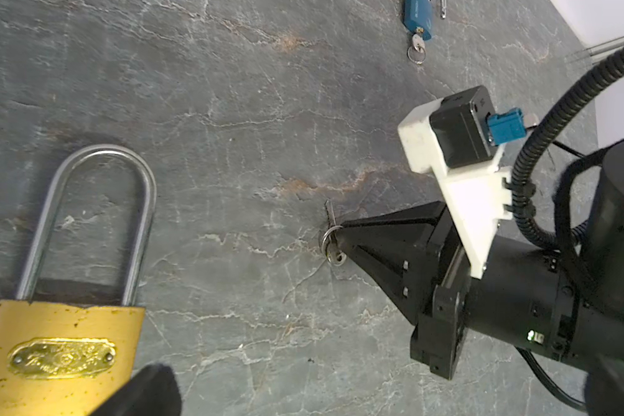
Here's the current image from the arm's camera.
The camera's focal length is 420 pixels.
(1) With the gold padlock located at (56, 353) as reference, choose right or left: where is the small blue padlock located at (417, 4) in the image?
[A] left
[B] right
Solution: B
(2) hey, quick one: if someone slid the gold padlock located at (56, 353) over to the small blue padlock located at (417, 4), would it be getting closer to the camera or farther from it?
[A] farther
[B] closer
Solution: A
(3) Determine whether the gold padlock located at (56, 353) is down or up from the small blue padlock located at (417, 4) in the image.
[A] up
[B] down
Solution: B
